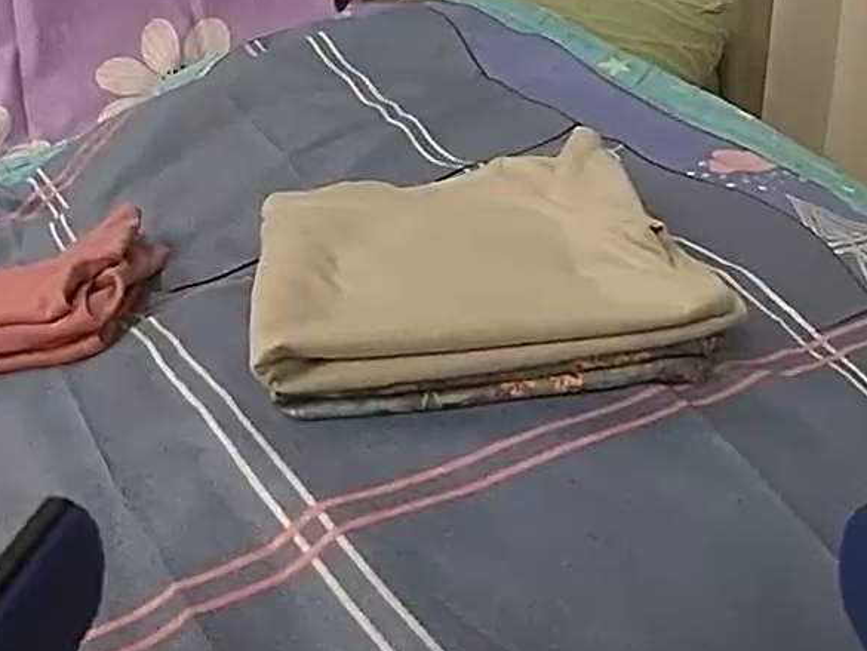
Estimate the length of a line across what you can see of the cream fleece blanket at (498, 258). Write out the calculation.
True size ≈ 21.6 cm
Edge pixels: (253, 297), (665, 232)
Size in the image = √((665 - 253)² + (297 - 232)²) = 417 px
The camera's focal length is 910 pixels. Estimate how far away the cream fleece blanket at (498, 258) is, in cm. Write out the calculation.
Depth = focal length · true size / size in the image = 910 · 21.6 / 417 = 47.1 cm
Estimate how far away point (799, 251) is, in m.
0.590
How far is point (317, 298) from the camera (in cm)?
44.1
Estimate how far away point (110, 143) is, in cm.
87.6
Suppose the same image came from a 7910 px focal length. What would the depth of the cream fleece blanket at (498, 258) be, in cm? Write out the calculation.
Depth = focal length · true size / size in the image = 7910 · 21.6 / 417 = 409.7 cm
